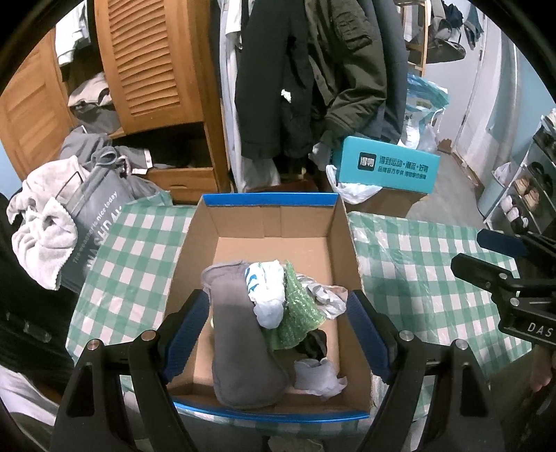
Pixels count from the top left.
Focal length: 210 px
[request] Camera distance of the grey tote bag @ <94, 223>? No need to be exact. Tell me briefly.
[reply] The camera is 39 cm from the grey tote bag @ <94, 223>.
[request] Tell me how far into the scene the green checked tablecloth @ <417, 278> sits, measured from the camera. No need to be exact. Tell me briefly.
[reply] Depth: 35 cm.
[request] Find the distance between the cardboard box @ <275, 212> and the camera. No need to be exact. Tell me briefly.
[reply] Roughly 35 cm.
